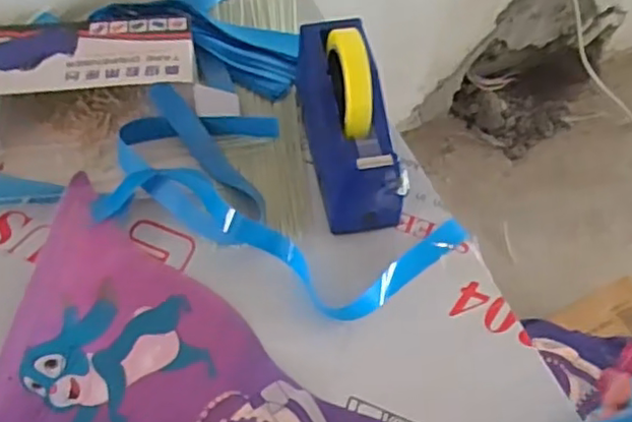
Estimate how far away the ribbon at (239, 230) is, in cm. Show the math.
Opposite edges: (120, 130), (436, 261)
True span ≈ 34.1 cm
Span in the image = √((436 - 120)² + (261 - 130)²) = 342 px
Focal length ≈ 660 px
Distance = focal length · true span / span in the image = 660 · 34.1 / 342 = 65.8 cm
